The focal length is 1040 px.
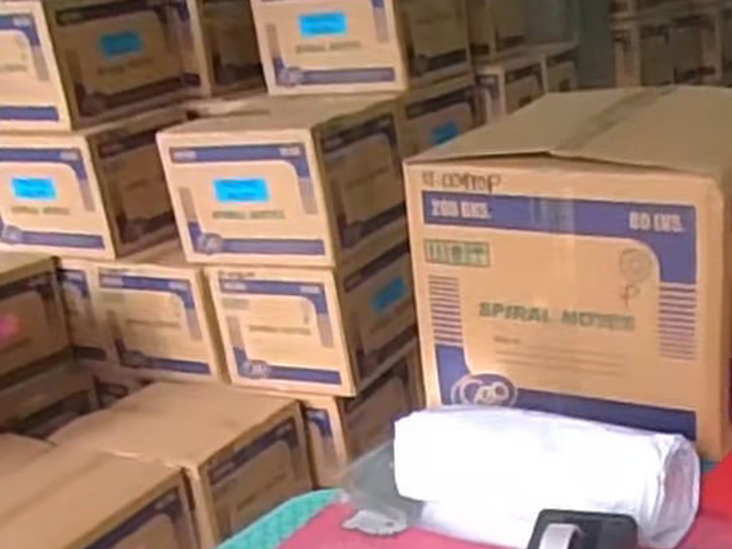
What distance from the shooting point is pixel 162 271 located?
282.5 cm

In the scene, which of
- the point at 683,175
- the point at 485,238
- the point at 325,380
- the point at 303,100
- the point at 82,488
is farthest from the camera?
the point at 303,100

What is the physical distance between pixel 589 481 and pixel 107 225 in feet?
7.081

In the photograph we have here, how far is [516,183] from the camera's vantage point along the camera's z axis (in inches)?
39.96

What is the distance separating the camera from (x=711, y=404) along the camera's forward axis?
972 millimetres

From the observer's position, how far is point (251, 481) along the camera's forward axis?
2342mm

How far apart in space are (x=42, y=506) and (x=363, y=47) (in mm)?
1344

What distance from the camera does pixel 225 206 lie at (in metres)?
2.561

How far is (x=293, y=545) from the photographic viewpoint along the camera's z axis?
97.4cm

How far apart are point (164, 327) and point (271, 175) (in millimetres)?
594

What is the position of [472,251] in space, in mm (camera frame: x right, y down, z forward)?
(109, -23, 1059)

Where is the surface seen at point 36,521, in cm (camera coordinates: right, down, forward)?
(-63.2, 48.3, 211.6)

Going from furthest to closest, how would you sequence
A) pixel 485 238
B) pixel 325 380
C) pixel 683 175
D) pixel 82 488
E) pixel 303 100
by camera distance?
pixel 303 100, pixel 325 380, pixel 82 488, pixel 485 238, pixel 683 175

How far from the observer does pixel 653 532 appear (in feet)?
2.757

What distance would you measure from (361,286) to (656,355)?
5.129 ft

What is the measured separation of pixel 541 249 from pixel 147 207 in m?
1.933

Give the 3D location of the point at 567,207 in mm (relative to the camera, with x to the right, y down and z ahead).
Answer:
(193, -65, 986)

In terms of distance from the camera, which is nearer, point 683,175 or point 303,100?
point 683,175

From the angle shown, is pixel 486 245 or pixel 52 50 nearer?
pixel 486 245

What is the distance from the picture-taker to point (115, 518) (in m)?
2.087

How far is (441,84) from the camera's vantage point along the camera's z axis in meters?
2.874

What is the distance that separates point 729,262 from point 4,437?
2189mm

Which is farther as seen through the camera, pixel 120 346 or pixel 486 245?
pixel 120 346
